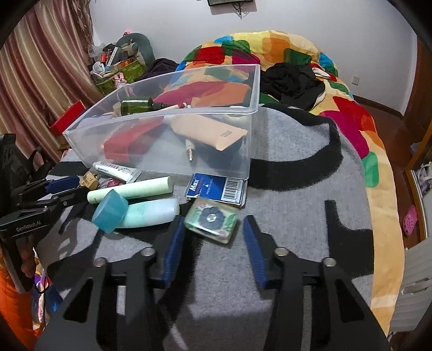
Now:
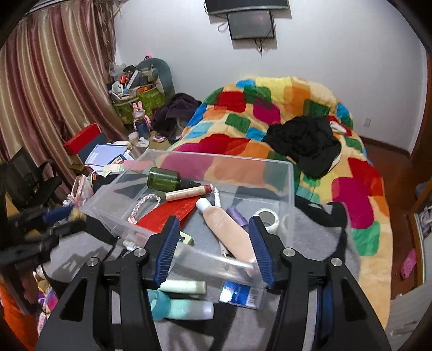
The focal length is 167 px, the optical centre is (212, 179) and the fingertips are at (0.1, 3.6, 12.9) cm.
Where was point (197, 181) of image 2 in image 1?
[170, 103]
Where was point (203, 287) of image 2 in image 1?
[167, 183]
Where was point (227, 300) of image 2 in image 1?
[196, 195]
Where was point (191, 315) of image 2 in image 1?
[149, 218]
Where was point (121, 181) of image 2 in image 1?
[96, 113]
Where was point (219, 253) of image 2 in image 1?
[186, 150]
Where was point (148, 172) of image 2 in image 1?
[121, 102]
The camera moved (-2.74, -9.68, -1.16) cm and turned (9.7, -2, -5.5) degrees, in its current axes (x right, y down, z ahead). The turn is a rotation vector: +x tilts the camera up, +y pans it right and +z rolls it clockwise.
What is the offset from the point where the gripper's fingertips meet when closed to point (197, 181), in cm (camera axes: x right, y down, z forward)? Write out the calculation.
In image 1: (170, 103)
Lens distortion: too large to triangulate
Estimated depth ≈ 30.0 cm
Right of the camera = (x − centre x) × depth ÷ focal length = (197 − 212) × 30.0 ÷ 167 = -2.7 cm
Down from the camera = (y − centre y) × depth ÷ focal length = (181 − 179) × 30.0 ÷ 167 = 0.4 cm
Offset = (right, down, depth) − fingertips = (-2.7, 0.4, 30.0) − (0.1, 3.6, 12.9) = (-2.8, -3.2, 17.1) cm
Between the fingers? no
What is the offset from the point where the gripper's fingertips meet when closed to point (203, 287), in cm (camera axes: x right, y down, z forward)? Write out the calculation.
In image 1: (167, 183)
Lens distortion: too large to triangulate
Estimated depth ≈ 15.8 cm
Right of the camera ≈ -0.9 cm
Down from the camera ≈ 12.0 cm
Offset = (right, down, depth) − fingertips = (-0.9, 12.0, 15.8) − (0.1, 3.6, 12.9) = (-1.0, 8.4, 2.9) cm
Between the fingers? no
